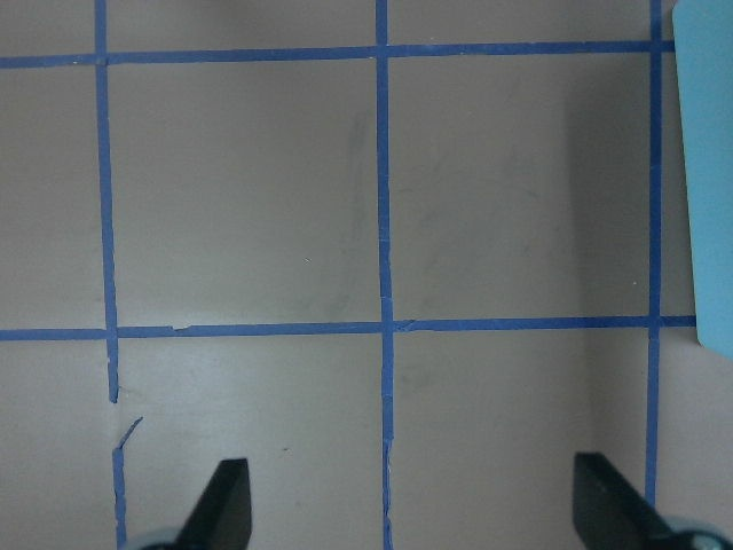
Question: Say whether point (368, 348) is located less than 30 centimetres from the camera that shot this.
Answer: no

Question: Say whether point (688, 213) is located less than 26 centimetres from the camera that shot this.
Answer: no

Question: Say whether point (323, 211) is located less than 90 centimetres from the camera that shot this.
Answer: yes

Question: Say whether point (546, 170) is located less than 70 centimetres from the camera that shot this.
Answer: yes

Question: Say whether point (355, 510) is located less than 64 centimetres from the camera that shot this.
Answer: yes

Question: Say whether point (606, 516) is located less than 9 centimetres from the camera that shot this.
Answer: no

